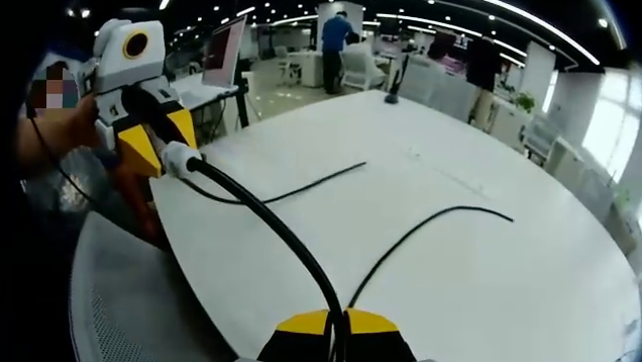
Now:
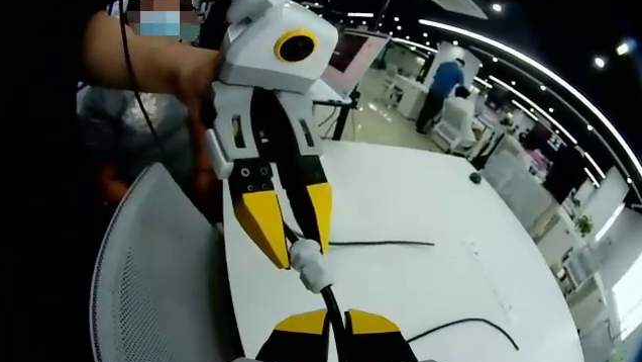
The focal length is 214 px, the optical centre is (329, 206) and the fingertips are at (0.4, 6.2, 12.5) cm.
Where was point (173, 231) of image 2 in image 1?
[124, 259]
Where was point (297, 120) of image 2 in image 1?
[156, 91]
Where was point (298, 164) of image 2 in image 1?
[159, 109]
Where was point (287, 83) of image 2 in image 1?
[142, 72]
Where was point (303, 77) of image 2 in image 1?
[151, 63]
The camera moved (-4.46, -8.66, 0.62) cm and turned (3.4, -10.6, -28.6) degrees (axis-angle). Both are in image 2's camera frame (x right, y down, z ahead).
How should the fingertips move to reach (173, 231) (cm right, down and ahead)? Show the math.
Same point in image 1: (124, 259)
Lens distortion: too large to triangulate
Depth by eye ≈ 24.0 cm
Right of the camera ≈ -22.0 cm
Down from the camera ≈ 3.5 cm
From the fingertips = (right, down, depth) − fingertips = (-22.0, 3.5, 24.0) − (0.4, 6.2, 12.5) = (-22.4, -2.7, 11.5) cm
Between the fingers? no
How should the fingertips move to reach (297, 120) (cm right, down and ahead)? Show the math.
Same point in image 1: (156, 91)
Lens distortion: too large to triangulate
Depth by eye ≈ 15.6 cm
Right of the camera ≈ -2.5 cm
Down from the camera ≈ -6.7 cm
From the fingertips = (right, down, depth) − fingertips = (-2.5, -6.7, 15.6) − (0.4, 6.2, 12.5) = (-2.9, -12.9, 3.1) cm
Between the fingers? no
